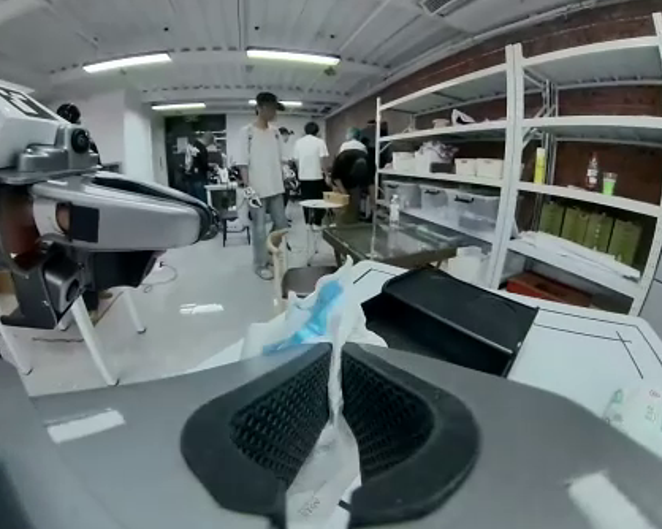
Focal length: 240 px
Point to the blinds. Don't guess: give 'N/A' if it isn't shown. N/A
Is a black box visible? Yes
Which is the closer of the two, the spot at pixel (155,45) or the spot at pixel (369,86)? spot at pixel (155,45)
